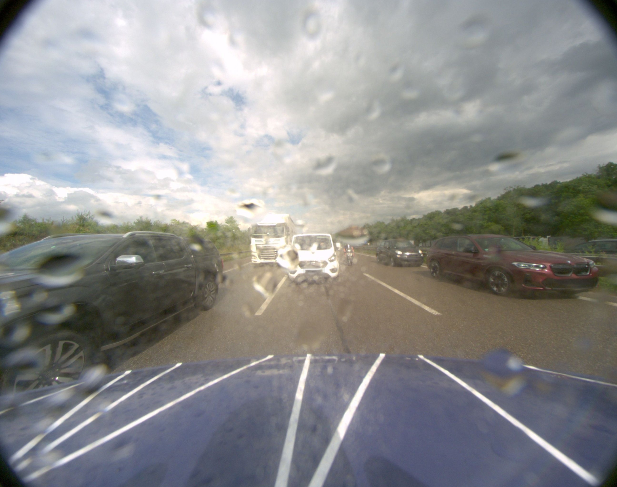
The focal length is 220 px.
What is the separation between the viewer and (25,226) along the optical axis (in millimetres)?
14080

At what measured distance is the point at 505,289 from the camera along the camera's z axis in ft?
17.9

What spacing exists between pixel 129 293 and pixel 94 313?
0.49 metres

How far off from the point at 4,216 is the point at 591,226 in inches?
2318

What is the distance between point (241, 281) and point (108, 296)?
7.23 m

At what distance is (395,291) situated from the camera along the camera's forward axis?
23.4ft

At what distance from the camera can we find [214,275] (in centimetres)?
565

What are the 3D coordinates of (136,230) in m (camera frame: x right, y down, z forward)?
(-18.13, -1.57, 22.61)

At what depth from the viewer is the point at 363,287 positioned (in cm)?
785

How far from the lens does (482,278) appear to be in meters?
6.13

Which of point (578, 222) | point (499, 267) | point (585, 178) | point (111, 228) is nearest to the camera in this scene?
point (499, 267)

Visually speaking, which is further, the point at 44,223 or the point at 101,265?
the point at 44,223

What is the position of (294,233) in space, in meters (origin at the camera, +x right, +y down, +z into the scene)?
(-1.67, -1.36, 23.07)

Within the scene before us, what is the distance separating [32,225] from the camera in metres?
13.8

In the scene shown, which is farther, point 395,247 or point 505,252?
point 395,247

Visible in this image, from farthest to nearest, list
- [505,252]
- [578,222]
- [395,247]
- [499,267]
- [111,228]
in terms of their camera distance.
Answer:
[578,222], [111,228], [395,247], [505,252], [499,267]

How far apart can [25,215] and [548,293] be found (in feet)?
84.7

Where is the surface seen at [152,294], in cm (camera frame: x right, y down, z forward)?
(-248, 76, 341)

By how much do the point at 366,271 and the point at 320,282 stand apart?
16.3 ft

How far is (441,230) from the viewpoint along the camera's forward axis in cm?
6508

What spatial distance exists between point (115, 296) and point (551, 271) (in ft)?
26.8

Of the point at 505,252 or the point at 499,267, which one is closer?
the point at 499,267

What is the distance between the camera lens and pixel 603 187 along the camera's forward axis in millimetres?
51007
